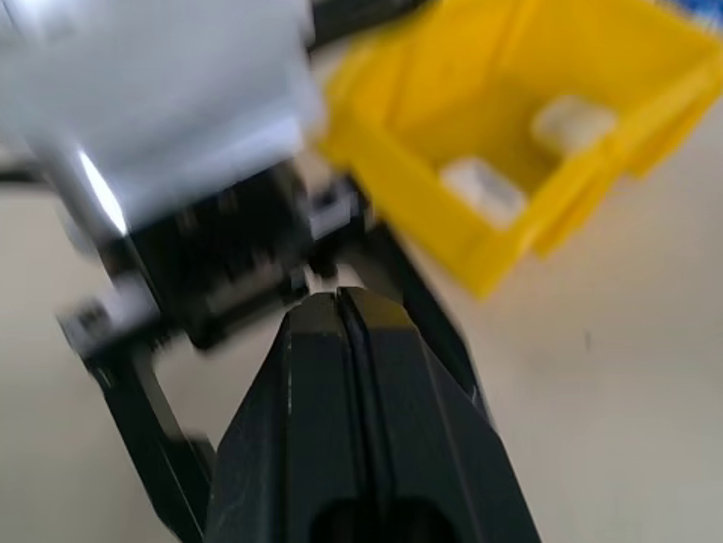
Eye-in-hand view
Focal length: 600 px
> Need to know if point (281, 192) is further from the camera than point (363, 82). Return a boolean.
false
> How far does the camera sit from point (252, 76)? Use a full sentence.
The estimated depth of point (252, 76) from the camera is 0.094 meters.
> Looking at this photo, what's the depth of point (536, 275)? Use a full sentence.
The range from the camera to point (536, 275) is 0.301 meters.
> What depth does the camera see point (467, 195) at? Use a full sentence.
The distance from the camera to point (467, 195) comes out to 0.289 meters.
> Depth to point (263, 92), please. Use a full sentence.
The picture puts point (263, 92) at a depth of 0.097 meters.
